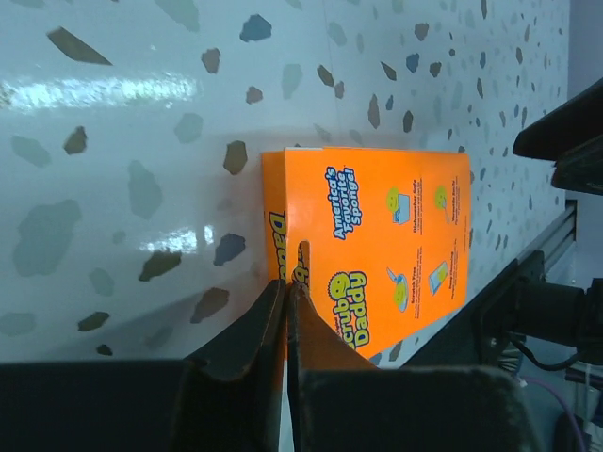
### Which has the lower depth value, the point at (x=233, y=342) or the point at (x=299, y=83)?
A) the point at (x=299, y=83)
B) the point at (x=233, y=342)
B) the point at (x=233, y=342)

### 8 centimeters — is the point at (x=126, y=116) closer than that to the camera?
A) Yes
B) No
B) No

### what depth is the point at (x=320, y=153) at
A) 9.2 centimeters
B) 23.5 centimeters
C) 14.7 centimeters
C) 14.7 centimeters

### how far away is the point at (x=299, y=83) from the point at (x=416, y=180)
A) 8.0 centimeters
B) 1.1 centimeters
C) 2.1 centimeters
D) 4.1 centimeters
A) 8.0 centimeters

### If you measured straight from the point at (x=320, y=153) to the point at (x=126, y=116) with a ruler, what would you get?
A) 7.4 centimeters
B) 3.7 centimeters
A) 7.4 centimeters

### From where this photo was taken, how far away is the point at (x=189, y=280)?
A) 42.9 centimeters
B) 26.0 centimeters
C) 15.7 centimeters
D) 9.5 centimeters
C) 15.7 centimeters

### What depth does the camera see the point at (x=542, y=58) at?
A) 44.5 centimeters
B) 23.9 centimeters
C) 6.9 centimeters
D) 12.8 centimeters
A) 44.5 centimeters

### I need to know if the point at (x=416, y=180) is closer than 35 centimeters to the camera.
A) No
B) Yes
B) Yes

